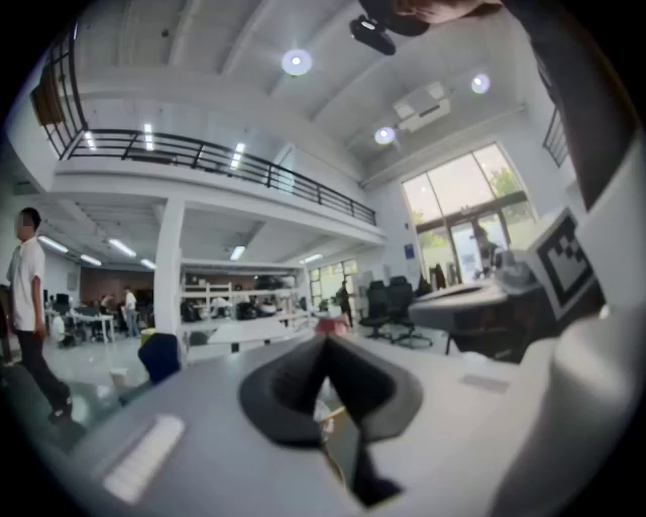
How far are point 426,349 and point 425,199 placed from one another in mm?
3716

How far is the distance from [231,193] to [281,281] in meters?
1.50

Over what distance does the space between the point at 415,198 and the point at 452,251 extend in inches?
70.47

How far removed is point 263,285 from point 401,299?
2.24 metres

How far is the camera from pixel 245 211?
1.99 metres

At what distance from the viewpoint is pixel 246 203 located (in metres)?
2.01

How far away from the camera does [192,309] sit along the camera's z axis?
162.9 cm

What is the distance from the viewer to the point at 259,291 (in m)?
1.99

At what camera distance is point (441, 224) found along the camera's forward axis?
3334 mm

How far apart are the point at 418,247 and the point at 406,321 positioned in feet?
7.62

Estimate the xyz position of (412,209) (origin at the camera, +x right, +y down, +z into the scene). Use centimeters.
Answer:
(250.8, -137.4, 385.9)

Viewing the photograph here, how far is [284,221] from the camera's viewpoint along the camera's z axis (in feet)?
8.12

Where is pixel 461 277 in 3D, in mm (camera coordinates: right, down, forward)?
(3318, 466, 2911)

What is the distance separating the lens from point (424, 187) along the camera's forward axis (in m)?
3.60

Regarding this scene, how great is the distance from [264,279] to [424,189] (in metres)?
4.56

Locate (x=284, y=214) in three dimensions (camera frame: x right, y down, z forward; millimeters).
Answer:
(-656, -718, 2420)

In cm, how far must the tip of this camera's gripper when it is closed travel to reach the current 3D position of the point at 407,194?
495.1

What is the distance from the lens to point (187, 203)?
149.9 centimetres

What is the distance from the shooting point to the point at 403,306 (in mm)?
2316
